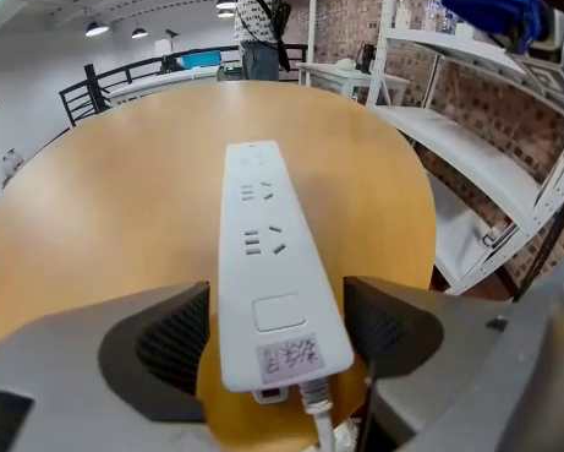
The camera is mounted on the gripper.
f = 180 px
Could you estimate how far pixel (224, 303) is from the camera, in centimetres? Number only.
7.7
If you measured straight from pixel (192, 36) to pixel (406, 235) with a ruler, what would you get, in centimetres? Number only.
484.1
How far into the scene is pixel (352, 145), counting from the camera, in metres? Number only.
0.262
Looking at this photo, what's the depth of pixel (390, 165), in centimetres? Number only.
22.9
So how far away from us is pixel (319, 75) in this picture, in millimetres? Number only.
1094
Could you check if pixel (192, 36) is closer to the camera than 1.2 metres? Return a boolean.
false
